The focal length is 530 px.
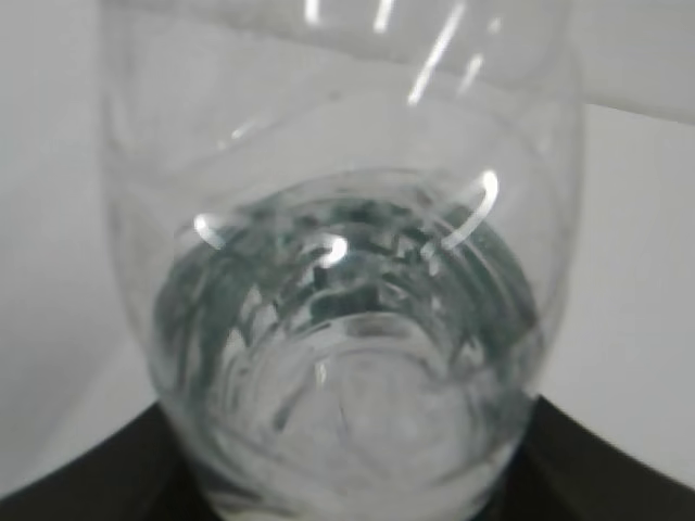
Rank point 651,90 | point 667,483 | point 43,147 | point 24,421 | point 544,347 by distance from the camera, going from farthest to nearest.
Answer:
1. point 651,90
2. point 43,147
3. point 544,347
4. point 24,421
5. point 667,483

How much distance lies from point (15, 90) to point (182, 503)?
454mm

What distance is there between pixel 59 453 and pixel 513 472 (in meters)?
0.221

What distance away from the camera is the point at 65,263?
307 millimetres

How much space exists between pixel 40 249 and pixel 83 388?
0.103 metres

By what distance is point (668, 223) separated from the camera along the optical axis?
389 mm

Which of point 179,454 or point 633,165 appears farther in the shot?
point 633,165

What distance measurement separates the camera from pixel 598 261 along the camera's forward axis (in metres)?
0.353

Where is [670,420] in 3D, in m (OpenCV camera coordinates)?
(0.162, 0.091, 0.272)

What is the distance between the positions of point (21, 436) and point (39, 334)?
55 millimetres

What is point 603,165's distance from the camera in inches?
17.12

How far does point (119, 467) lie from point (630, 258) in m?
0.360

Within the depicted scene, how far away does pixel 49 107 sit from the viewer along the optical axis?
0.414m

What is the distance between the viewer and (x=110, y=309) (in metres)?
0.287

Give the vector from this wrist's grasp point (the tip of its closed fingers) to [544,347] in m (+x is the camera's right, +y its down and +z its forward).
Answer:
(0.109, 0.034, 0.175)

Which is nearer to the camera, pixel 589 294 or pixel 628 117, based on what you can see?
pixel 589 294

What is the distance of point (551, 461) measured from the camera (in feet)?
0.231

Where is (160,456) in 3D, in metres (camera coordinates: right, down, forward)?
(-0.026, 0.029, 0.072)

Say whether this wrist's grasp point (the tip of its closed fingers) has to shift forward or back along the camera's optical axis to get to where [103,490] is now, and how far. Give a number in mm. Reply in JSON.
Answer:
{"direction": "back", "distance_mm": 57}

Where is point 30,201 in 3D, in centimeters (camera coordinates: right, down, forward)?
(-20.2, -2.4, 34.0)

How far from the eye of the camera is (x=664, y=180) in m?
0.428

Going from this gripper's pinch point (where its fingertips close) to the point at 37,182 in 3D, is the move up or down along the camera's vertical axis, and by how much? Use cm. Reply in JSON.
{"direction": "up", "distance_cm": 6.3}

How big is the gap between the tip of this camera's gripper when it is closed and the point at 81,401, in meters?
0.184

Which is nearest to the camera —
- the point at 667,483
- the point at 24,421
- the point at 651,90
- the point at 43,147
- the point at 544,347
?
the point at 667,483

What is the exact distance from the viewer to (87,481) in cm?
6.6

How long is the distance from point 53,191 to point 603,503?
1.207 feet

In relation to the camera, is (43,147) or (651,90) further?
(651,90)
